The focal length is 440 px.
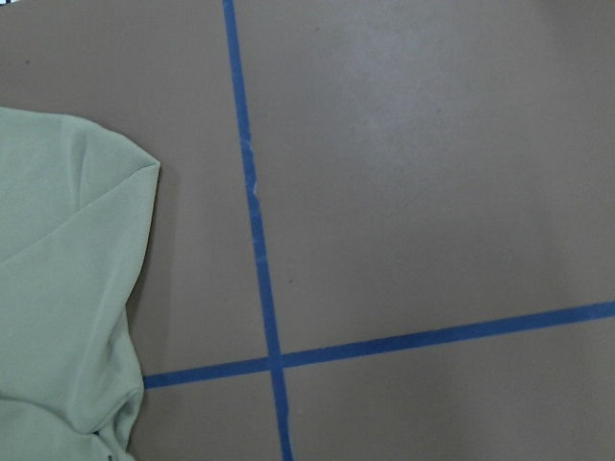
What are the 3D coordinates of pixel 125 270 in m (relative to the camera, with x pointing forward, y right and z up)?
(0.354, -0.146, -0.033)

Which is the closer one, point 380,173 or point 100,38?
point 380,173

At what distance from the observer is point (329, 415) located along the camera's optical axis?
0.313 metres

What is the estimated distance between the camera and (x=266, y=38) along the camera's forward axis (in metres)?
0.387

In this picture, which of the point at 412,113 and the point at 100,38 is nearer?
the point at 412,113

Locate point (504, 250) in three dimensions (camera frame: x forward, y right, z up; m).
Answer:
(0.310, 0.136, -0.015)

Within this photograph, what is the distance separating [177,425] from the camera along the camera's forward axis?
335 mm

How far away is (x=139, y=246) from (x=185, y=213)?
0.045 m

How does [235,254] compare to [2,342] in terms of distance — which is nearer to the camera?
[235,254]

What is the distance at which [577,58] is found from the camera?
1.068 ft

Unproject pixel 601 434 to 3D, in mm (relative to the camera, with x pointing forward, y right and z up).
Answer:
(276, 183, -129)

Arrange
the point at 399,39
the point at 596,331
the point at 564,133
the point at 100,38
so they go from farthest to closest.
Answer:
1. the point at 100,38
2. the point at 399,39
3. the point at 564,133
4. the point at 596,331

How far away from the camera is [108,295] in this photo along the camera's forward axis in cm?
35.5

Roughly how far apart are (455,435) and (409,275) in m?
0.110

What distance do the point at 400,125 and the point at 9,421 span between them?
39.5cm

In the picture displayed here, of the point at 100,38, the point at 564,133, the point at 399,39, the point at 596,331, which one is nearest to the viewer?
the point at 596,331

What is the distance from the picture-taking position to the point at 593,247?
0.298m

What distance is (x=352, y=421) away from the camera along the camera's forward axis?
0.309 metres

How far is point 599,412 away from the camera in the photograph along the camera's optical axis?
278mm

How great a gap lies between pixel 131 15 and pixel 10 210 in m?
0.216

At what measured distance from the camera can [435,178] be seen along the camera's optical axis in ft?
1.084

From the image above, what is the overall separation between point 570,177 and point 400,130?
4.87 inches

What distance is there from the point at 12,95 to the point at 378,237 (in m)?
0.386
